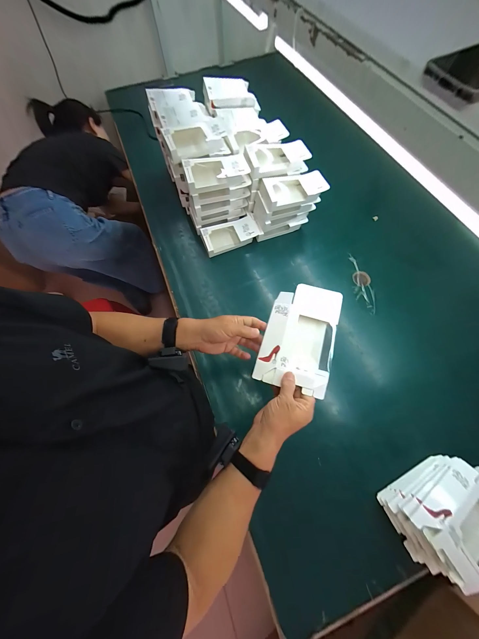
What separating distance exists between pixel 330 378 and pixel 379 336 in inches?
8.55

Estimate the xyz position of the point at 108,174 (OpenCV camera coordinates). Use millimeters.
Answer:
(-550, -609, 914)

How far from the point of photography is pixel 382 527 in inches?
19.44

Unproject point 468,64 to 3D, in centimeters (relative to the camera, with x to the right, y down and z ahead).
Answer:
(29.3, -32.7, 28.0)

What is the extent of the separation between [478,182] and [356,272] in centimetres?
32.3

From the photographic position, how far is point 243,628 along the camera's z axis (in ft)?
3.36

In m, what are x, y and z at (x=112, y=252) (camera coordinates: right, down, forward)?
(-0.586, -0.307, 1.005)

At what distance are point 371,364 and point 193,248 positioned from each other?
2.232 ft

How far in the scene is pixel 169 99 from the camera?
0.71 metres

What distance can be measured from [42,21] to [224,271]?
127.5 centimetres

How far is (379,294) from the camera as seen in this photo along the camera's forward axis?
0.71 m

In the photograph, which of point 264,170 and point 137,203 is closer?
point 264,170

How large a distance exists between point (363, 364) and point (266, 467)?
0.44 m

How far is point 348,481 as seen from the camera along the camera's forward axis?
1.757 feet

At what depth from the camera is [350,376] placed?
23.97 inches

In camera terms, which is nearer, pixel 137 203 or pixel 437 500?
pixel 437 500

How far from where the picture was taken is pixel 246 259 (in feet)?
2.56

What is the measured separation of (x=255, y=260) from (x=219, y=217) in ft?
0.64

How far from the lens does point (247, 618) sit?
104.3 centimetres

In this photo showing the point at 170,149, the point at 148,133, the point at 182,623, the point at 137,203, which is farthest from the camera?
the point at 137,203

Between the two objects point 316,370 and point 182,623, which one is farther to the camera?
point 316,370

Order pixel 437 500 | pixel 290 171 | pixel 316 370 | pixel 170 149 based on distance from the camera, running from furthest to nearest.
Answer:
1. pixel 290 171
2. pixel 170 149
3. pixel 437 500
4. pixel 316 370

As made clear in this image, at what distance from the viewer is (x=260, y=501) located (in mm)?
535
